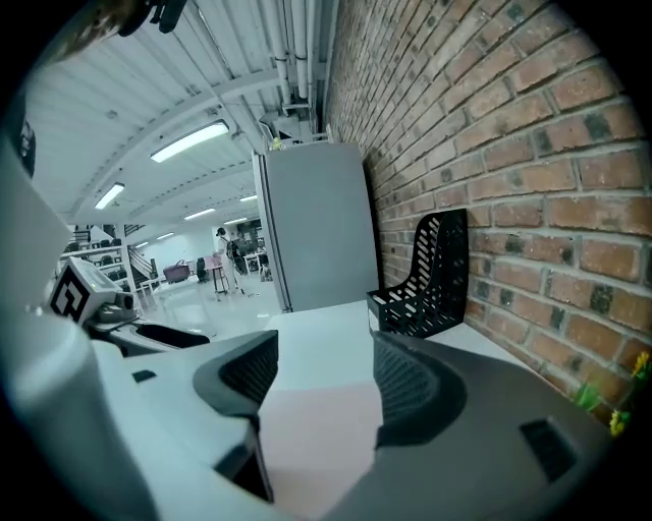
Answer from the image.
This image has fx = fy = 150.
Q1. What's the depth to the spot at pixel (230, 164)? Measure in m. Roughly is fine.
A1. 2.61 metres.

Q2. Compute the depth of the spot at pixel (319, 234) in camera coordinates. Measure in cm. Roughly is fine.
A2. 73 centimetres.

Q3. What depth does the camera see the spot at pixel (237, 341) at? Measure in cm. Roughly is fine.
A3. 7 centimetres.

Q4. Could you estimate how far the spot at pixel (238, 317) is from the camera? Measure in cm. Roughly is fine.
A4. 223 centimetres.

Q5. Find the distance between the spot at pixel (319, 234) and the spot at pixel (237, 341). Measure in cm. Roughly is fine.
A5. 69 centimetres.

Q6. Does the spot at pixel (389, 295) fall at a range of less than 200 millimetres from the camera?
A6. Nope.

